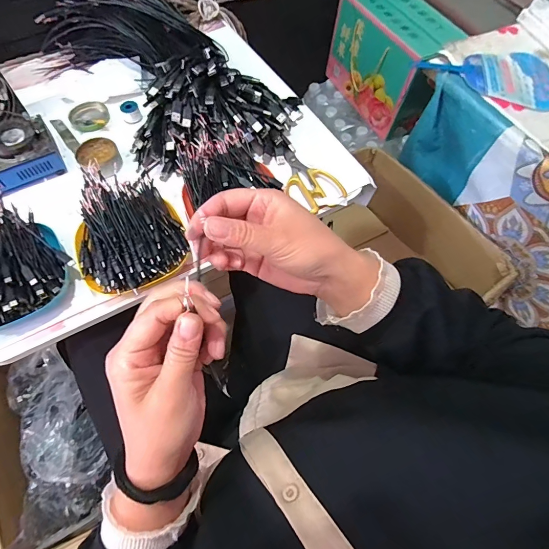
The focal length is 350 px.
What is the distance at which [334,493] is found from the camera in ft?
0.812

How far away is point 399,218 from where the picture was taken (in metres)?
0.893

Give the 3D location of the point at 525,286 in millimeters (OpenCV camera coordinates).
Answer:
(477, 22, 688)

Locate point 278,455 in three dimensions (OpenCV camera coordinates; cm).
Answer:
(0.2, 14.3, 28.1)

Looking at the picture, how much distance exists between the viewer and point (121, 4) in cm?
61.8

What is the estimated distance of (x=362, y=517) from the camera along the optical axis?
9.05 inches

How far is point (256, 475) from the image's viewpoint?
275mm

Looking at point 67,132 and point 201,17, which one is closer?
point 67,132

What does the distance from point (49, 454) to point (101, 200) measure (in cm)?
40.9

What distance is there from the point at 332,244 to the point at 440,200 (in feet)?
1.909

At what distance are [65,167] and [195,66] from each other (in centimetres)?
25.7

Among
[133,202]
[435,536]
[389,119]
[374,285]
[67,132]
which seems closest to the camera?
[435,536]

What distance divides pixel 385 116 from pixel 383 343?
796mm

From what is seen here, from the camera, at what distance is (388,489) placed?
234 mm

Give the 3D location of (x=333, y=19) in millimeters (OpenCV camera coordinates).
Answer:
(161, -707, 945)

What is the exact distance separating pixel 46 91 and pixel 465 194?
831 mm

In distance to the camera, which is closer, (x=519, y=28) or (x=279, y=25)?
(x=519, y=28)

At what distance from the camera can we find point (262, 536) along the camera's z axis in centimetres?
23.7

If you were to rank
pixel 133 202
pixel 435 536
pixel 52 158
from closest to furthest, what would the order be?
pixel 435 536, pixel 133 202, pixel 52 158

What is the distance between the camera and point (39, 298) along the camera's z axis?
39.7cm

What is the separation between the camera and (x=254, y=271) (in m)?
0.312

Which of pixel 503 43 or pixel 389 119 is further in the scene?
pixel 389 119

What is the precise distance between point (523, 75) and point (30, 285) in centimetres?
84.2
